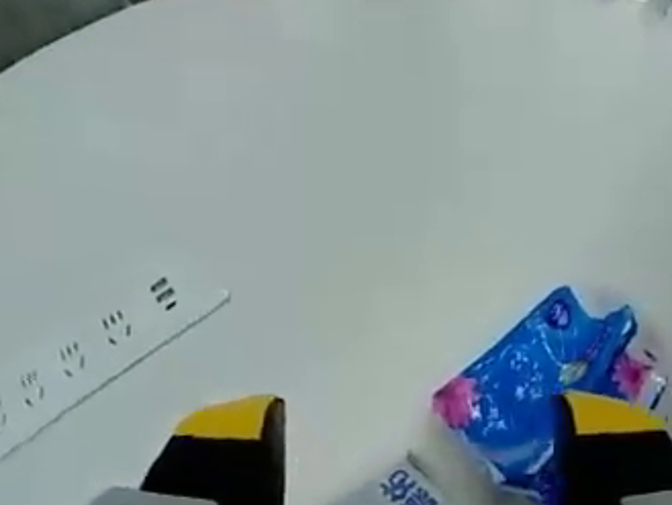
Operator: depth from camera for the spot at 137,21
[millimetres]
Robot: 555 millimetres
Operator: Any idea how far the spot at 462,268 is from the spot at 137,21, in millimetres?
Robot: 609 millimetres
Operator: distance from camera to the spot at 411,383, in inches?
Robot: 9.4 inches
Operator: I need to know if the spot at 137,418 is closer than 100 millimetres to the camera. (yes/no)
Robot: No
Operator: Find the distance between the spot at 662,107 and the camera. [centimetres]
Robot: 40.6 centimetres
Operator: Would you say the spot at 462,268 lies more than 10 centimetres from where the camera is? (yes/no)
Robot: Yes
